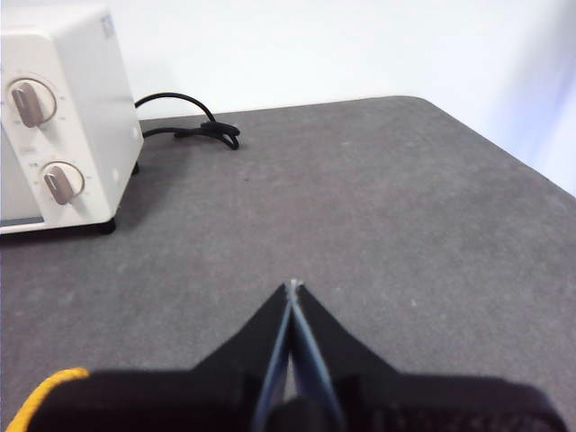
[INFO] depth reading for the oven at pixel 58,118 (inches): 13.8
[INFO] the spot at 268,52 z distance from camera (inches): 28.5
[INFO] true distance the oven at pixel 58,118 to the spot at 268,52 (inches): 18.0
